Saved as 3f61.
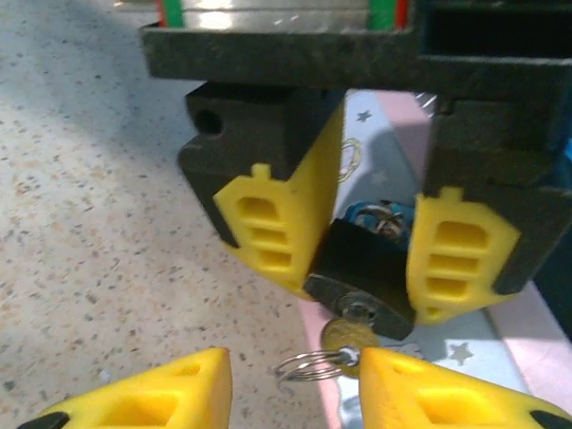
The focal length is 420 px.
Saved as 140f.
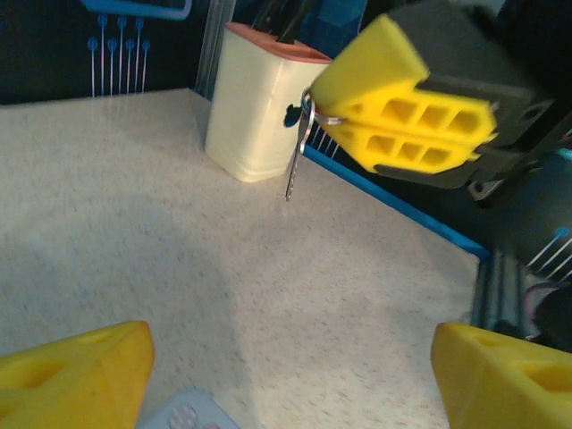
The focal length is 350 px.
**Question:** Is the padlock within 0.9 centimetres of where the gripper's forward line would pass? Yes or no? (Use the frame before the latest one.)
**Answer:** no

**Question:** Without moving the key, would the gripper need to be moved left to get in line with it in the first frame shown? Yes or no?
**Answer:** no

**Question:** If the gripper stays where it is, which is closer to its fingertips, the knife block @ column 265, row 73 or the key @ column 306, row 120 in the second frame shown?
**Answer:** the key

